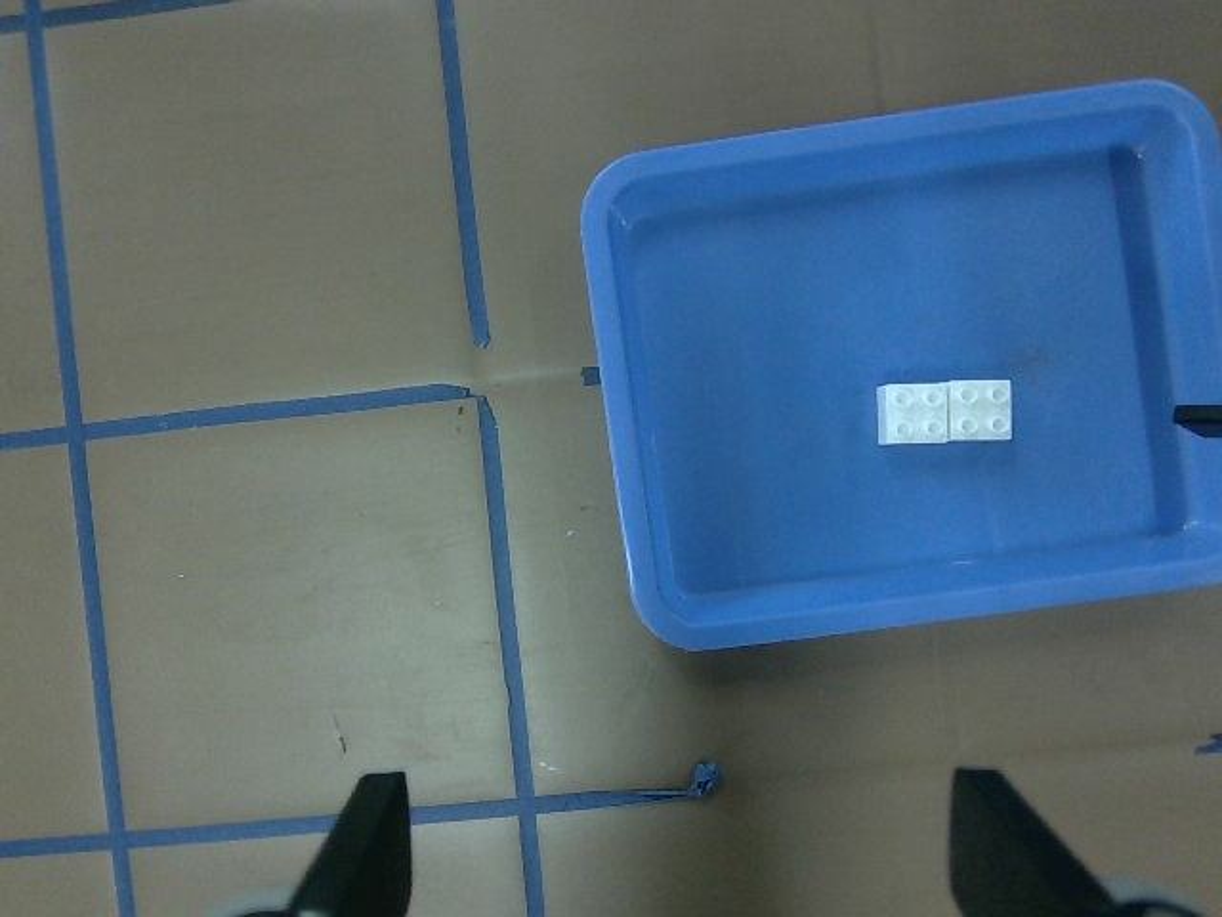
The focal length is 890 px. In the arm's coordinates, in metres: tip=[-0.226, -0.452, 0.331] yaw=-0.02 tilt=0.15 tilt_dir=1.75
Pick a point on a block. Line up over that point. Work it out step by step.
Block: at (909, 409)
Spot straight below the gripper: (662, 587)
Error right in the image ≈ 0.134 m
Error up in the image ≈ 0.092 m
Image right, in the arm's axes = (cos(yaw), sin(yaw)) = (cos(-0.02), sin(-0.02)) = (1.000, -0.020)
Image up, in the arm's axes = (-sin(yaw), cos(yaw)) = (0.020, 1.000)
Move = error right × image right + error up × image up = 0.134 × (1.000, -0.020) + 0.092 × (0.020, 1.000) = (0.136, 0.089) m
Goal = tip + move = (-0.226, -0.452) + (0.136, 0.089) = (-0.090, -0.363) m
Length of the move = √(0.136² + 0.089²) = 0.163 m
Already lined up (within 0.02 m)? 0.163 ≥ 0.02, so no
